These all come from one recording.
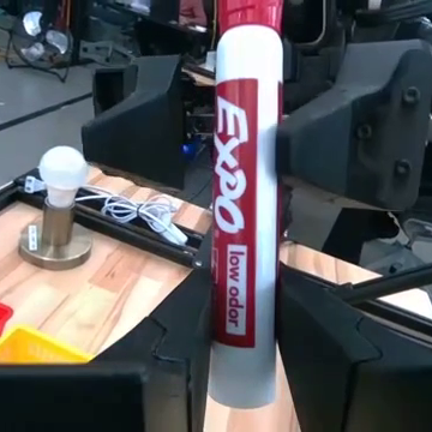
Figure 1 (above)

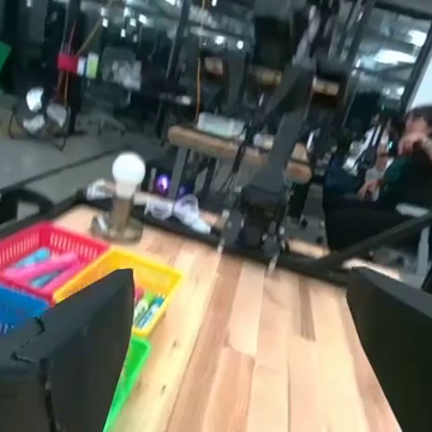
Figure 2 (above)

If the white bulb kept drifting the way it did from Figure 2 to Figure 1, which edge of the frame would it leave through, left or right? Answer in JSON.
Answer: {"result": "left"}
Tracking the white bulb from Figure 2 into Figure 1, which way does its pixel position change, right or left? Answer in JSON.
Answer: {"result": "left"}
